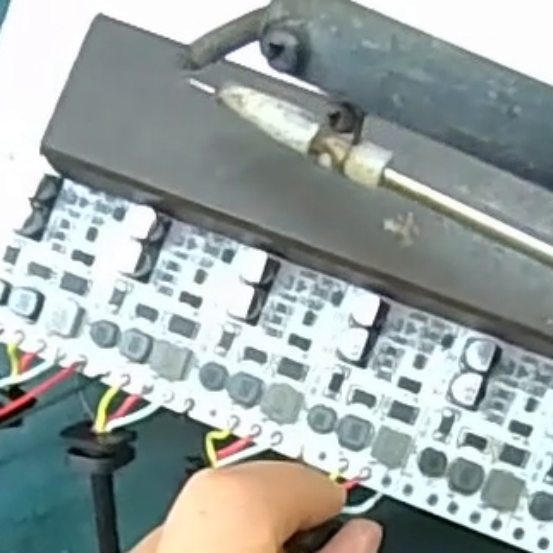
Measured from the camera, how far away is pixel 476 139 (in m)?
0.146

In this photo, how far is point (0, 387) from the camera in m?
0.211

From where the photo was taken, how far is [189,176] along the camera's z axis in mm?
203

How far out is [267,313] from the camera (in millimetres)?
211

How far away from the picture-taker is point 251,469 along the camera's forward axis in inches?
6.59

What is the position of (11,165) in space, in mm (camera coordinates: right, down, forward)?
(-54, -22, 216)

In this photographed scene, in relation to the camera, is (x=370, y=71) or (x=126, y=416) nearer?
(x=370, y=71)

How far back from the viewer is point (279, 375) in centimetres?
20.9

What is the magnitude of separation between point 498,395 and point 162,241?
0.075 meters

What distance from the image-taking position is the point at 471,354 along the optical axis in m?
0.207

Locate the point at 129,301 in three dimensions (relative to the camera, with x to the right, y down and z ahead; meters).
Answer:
(-0.030, 0.005, 0.213)

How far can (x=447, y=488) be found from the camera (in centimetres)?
20.4

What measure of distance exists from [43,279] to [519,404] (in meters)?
0.100

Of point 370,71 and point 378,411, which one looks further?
point 378,411

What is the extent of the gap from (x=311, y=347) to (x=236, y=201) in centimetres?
3.3

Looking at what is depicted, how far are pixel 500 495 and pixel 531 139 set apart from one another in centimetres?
8.8

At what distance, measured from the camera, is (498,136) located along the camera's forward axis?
0.144 m

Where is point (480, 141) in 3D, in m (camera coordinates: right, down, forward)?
(0.028, -0.018, 0.146)

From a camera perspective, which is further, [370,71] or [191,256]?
[191,256]

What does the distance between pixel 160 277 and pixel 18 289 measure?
0.095ft

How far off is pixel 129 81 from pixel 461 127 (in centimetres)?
8.3
